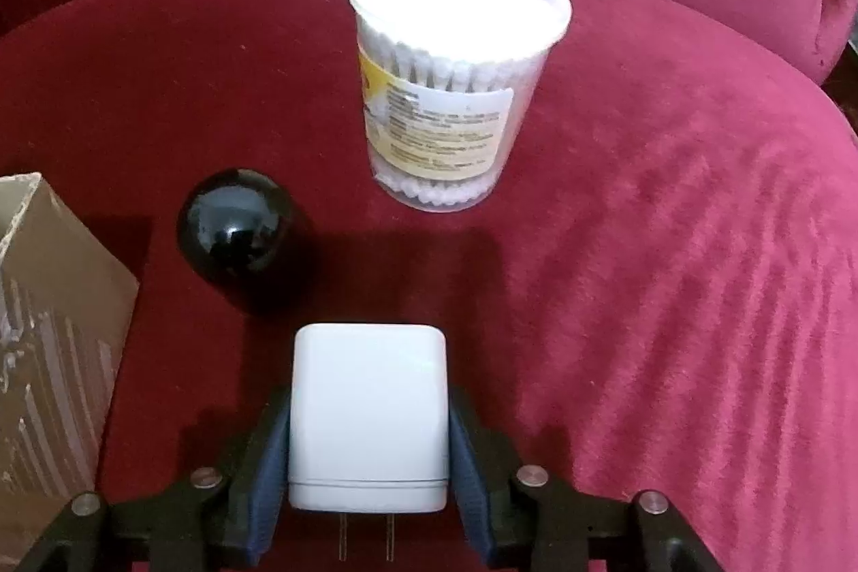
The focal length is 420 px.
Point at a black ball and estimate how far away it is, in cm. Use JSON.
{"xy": [235, 237], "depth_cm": 11.2}
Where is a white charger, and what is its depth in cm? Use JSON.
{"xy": [368, 419], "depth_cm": 10.1}
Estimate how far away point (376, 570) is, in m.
0.107
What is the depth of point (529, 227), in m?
0.150
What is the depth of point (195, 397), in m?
0.129
